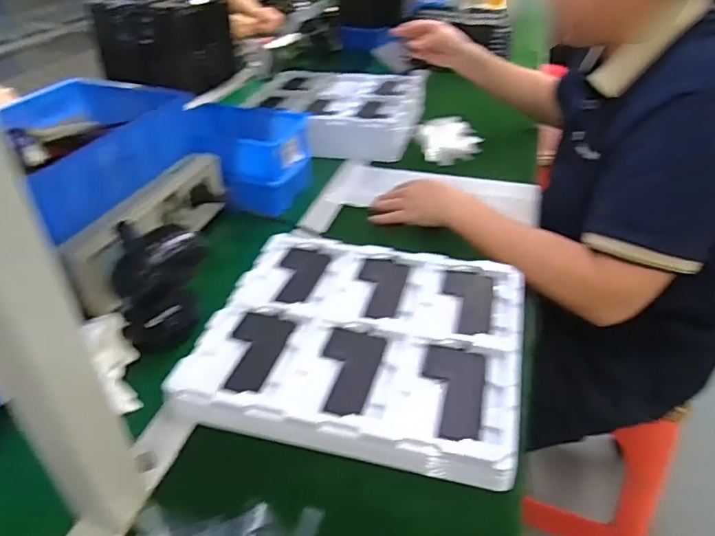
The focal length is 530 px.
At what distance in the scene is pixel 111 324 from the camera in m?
0.545

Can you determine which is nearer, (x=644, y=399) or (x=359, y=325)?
(x=359, y=325)

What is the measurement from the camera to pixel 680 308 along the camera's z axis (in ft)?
2.326

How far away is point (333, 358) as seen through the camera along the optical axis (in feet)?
1.711

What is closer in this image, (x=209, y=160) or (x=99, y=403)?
(x=99, y=403)

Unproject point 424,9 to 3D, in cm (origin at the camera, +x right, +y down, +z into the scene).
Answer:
(18.6, -71.8, 147.6)

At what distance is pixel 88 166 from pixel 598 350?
27.93 inches

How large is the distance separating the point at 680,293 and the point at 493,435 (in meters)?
0.421

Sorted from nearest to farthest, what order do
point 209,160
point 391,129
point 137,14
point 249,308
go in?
point 249,308
point 209,160
point 391,129
point 137,14

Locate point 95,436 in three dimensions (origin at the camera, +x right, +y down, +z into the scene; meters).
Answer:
(-0.181, 0.117, 0.367)

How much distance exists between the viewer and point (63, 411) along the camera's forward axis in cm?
33.0

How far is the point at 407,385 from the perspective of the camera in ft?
1.617

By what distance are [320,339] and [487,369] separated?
0.167 m

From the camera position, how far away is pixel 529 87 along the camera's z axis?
3.249ft

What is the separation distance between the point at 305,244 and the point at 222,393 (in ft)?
0.824

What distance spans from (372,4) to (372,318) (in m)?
1.415

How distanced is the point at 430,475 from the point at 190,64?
3.747 ft

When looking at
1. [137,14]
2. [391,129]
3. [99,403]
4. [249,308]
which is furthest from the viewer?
[137,14]

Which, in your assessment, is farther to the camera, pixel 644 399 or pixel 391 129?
pixel 391 129

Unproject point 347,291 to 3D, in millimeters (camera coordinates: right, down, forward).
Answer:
(-11, 26, 609)

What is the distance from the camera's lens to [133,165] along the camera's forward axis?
0.655 metres

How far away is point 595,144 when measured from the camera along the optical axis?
2.288 ft

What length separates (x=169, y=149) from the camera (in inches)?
28.39
